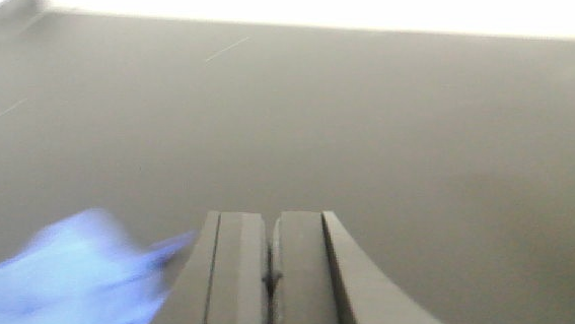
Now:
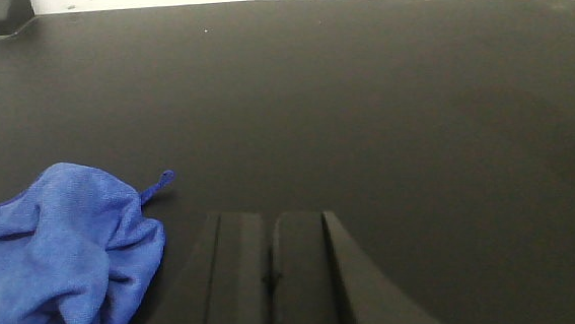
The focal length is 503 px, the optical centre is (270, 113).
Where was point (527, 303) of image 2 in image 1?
out of view
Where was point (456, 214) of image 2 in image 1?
hidden
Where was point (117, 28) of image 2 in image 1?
[120, 41]
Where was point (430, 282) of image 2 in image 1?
out of view
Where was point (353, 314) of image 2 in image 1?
on the gripper
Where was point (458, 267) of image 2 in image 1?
out of view
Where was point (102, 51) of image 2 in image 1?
[104, 67]
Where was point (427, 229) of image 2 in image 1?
out of view
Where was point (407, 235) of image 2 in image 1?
out of view
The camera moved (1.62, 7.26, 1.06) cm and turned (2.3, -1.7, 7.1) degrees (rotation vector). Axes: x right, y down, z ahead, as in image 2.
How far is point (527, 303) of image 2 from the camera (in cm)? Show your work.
Same point in image 1: out of view, so can't triangulate
Depth by eye ≈ 28.4 cm
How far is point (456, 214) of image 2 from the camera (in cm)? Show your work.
Same point in image 1: hidden, so can't triangulate
Depth by eye ≈ 35.0 cm
